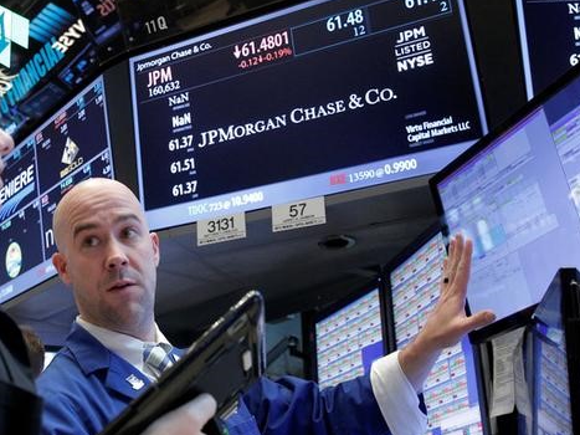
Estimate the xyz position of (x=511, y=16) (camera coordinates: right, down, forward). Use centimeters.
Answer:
(67, -61, 257)

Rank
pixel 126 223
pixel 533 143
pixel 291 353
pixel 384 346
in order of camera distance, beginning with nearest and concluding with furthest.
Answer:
pixel 533 143 → pixel 126 223 → pixel 384 346 → pixel 291 353

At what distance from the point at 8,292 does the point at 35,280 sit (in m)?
0.24

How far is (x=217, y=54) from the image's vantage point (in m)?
2.92

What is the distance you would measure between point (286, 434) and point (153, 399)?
3.45 feet

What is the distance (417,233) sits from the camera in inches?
111

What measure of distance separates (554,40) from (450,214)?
0.63 m

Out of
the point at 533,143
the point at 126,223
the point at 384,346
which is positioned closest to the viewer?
the point at 533,143

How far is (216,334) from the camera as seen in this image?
101 cm

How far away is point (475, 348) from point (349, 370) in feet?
2.38

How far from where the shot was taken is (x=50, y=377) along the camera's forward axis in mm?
1760

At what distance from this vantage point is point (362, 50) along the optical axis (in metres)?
2.64

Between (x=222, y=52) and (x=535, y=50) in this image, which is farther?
(x=222, y=52)

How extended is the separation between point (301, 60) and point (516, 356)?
4.90ft

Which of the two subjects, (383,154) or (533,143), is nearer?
(533,143)

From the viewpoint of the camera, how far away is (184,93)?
295 cm

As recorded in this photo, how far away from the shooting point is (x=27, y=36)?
3803 mm

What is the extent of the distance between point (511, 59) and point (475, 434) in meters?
1.15

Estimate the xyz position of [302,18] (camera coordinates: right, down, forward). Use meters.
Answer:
(0.04, -0.66, 2.79)

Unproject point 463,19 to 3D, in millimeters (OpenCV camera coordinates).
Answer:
(519, -591, 2531)

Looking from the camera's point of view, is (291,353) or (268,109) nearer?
(268,109)

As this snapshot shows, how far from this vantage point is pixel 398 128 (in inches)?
98.5

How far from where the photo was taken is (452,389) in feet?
7.18
